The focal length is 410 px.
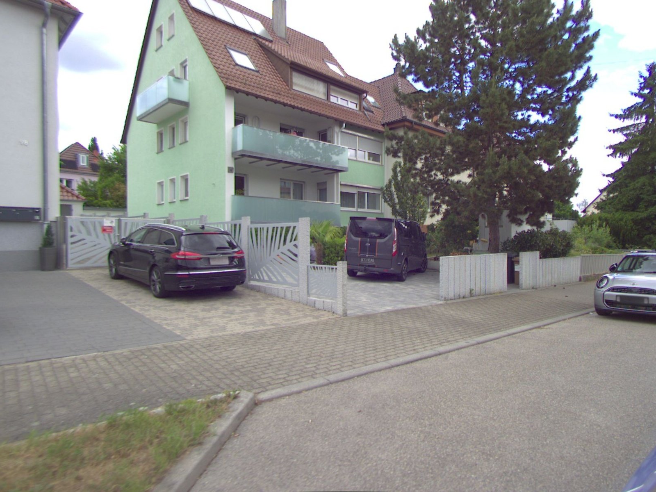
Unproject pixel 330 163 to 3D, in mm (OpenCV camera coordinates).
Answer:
(126, -3847, 19680)

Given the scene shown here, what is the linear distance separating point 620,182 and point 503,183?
28925 millimetres

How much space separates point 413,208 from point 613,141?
2373cm

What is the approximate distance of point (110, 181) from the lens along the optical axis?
36011 mm

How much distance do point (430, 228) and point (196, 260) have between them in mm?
15594

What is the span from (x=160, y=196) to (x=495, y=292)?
18.2 m

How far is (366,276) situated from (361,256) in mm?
1064

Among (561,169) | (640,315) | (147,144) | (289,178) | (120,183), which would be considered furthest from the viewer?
(120,183)

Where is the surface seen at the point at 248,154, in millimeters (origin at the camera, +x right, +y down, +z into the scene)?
(-3282, -3651, 17012)

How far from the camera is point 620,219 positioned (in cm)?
3178

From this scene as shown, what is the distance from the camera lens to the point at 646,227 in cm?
3217

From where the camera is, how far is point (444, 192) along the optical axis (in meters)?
14.9

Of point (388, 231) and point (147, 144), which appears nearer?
point (388, 231)

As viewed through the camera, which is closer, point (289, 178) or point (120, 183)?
point (289, 178)

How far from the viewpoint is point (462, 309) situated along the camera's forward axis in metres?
8.73

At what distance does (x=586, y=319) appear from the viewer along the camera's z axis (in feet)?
27.1

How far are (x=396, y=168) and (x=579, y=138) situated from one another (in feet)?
28.3

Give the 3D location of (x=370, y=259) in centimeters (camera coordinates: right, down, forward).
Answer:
(133, 41, 1269)

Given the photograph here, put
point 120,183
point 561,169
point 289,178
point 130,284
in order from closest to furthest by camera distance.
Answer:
point 130,284 → point 561,169 → point 289,178 → point 120,183

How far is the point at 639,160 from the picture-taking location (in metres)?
33.5

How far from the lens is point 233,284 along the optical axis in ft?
31.0

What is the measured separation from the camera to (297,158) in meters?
18.3

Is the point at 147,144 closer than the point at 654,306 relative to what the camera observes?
No
